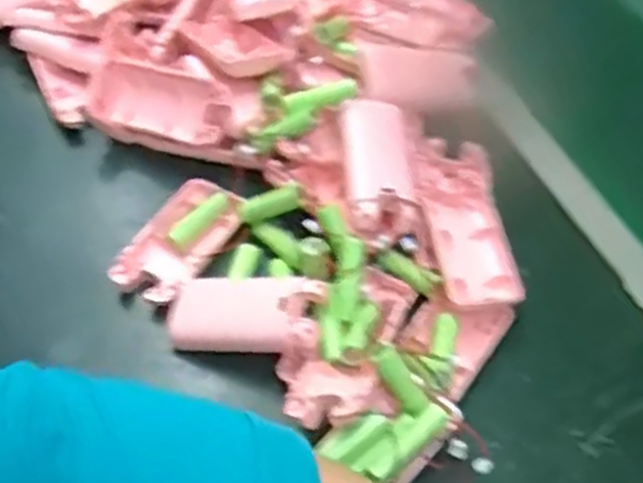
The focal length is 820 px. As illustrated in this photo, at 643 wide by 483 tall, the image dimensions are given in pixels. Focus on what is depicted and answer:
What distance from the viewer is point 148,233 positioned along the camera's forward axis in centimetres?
52.4

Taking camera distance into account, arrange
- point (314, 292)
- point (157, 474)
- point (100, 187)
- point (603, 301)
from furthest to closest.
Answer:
point (100, 187)
point (603, 301)
point (314, 292)
point (157, 474)

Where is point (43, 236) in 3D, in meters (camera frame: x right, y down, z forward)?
(-0.179, -0.003, 0.537)

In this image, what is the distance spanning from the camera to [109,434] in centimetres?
29.6

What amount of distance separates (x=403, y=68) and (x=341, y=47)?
0.052m

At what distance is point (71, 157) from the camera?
0.590 meters

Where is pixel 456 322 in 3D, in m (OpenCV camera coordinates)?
(0.080, 0.048, 0.485)

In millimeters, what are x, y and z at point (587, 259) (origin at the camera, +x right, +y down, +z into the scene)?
(174, 12, 533)

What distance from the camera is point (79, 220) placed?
0.550m

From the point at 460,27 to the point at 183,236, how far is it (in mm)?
269

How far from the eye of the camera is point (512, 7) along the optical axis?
3.327 ft

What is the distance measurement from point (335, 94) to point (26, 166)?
0.731 feet

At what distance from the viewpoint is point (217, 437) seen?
0.318 meters

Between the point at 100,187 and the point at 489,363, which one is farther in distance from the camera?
the point at 100,187

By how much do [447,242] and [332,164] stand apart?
3.73 inches

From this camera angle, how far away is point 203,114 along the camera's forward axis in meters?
0.547

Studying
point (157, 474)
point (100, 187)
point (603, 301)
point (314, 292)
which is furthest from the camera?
point (100, 187)

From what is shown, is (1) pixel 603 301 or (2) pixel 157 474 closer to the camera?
(2) pixel 157 474

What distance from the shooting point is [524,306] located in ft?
1.642

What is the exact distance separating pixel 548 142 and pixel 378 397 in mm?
256

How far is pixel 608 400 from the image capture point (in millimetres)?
473

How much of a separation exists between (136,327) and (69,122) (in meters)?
0.175
